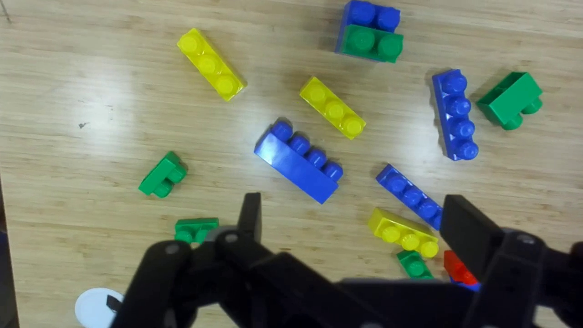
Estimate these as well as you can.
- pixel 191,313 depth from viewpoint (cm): 11.2
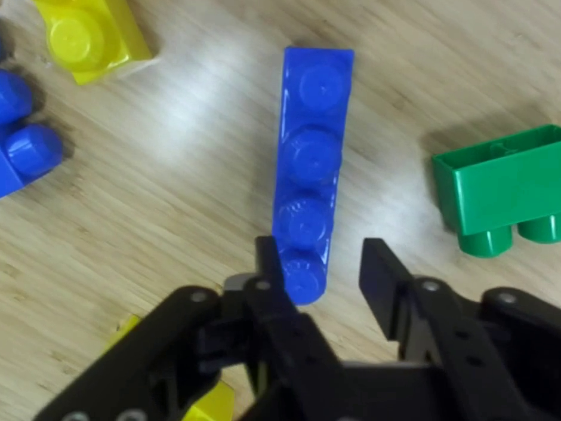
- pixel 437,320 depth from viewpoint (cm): 10.6
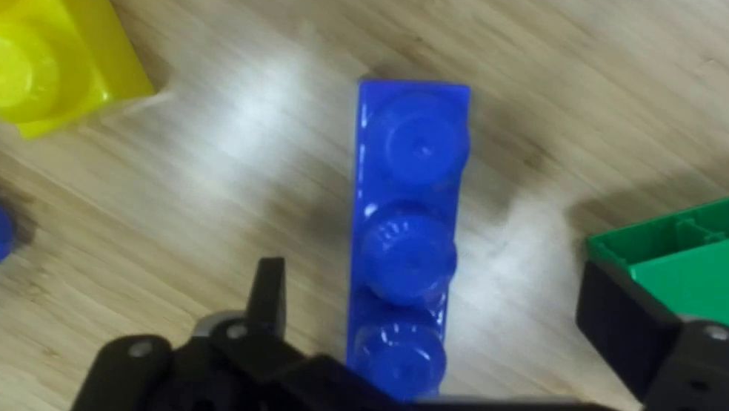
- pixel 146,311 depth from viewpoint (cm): 21.3
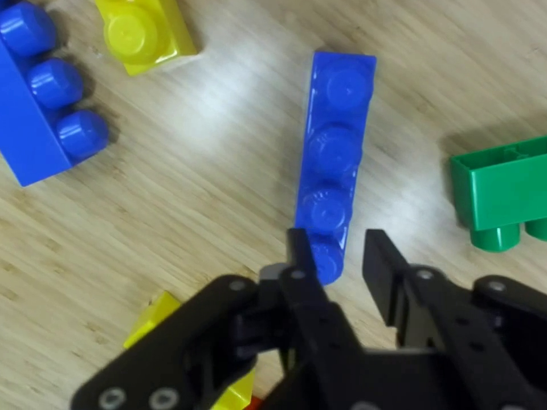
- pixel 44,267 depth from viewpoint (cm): 30.8
